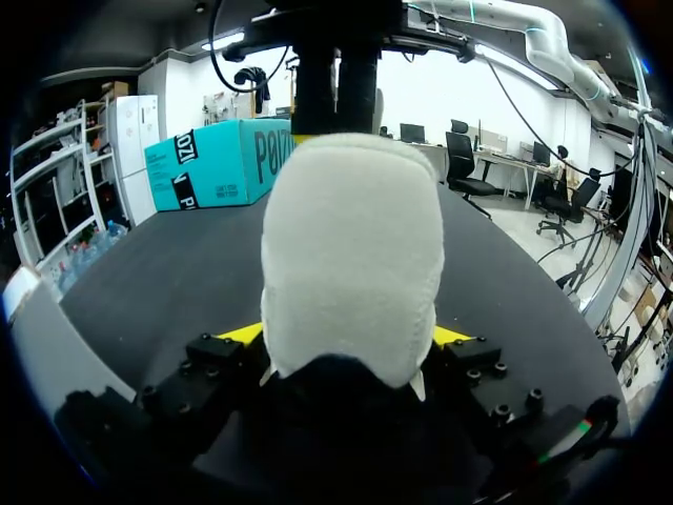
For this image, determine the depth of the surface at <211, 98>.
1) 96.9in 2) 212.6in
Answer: 1) 96.9in
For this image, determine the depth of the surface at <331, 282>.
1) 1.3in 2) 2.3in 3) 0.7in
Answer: 2) 2.3in
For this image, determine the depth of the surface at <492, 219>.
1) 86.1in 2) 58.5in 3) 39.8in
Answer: 1) 86.1in
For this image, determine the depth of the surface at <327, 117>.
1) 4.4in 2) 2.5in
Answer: 1) 4.4in
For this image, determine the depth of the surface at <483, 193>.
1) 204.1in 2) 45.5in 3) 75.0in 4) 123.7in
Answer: 3) 75.0in
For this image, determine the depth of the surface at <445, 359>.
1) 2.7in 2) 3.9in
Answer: 1) 2.7in
